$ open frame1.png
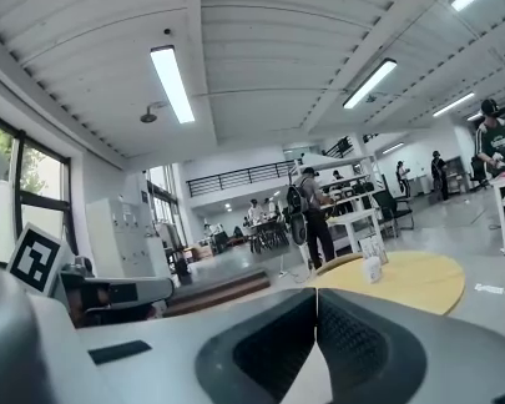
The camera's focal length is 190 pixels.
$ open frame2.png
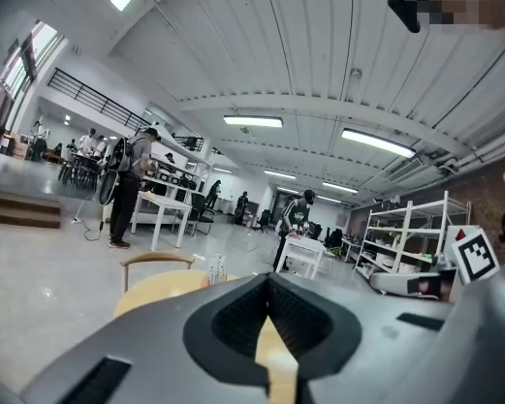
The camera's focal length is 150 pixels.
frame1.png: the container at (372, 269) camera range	0.5 meters.
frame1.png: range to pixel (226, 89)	2.5 meters.
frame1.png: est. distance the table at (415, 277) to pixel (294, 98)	3.2 meters.
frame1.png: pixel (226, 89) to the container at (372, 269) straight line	2.8 meters.
